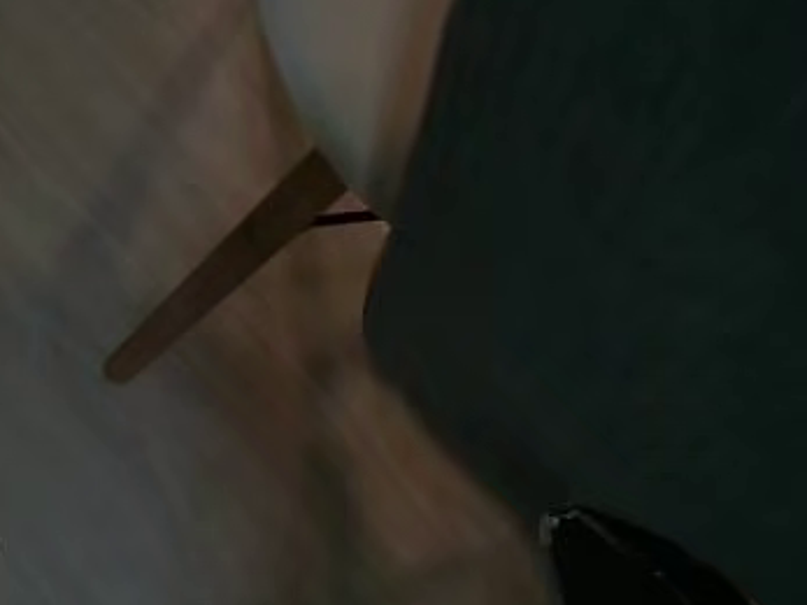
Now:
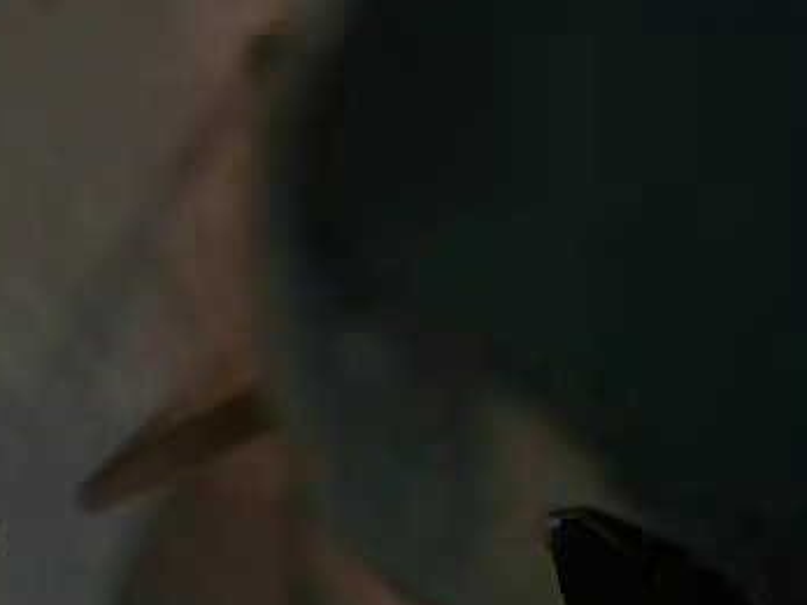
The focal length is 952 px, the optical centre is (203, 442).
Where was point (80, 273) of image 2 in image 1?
[99, 163]
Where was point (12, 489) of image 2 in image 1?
[38, 365]
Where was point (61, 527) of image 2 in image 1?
[84, 400]
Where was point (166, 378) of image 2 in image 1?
[182, 261]
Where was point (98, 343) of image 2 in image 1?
[118, 228]
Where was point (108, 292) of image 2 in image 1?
[126, 181]
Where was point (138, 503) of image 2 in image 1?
[157, 379]
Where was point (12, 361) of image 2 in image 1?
[36, 245]
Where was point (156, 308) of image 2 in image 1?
[173, 196]
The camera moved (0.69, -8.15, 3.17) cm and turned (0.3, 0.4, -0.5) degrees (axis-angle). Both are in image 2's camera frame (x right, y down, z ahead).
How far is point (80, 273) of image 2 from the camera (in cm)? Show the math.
Match in image 1: (99, 163)
Lens distortion: small
Without the rotation = (99, 163) rotated by (-0.3, -0.4, 0.5) degrees = (95, 167)
Shift in y = 167 − 273 = -106 px
Pixels from centre = 167 − 442 = -275 px
Depth = (focal length × move down − pixels from centre × move ahead) / shift = (952 × (-8.15) − (-275) × 3.17) / (-106) = (-7758.8 − (-871.75)) / (-106) = -6887.05 / (-106) = 65.0 cm
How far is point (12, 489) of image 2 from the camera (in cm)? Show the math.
Match in image 1: (38, 365)
Lens distortion: small
Without the rotation = (38, 365) rotated by (-0.3, -0.4, 0.5) degrees = (32, 368)
Shift in y = 368 − 489 = -121 px
Pixels from centre = 368 − 442 = -74 px
Depth = (focal length × move down − pixels from centre × move ahead) / shift = (952 × (-8.15) − (-74) × 3.17) / (-121) = (-7758.8 − (-234.58)) / (-121) = -7524.22 / (-121) = 62.2 cm
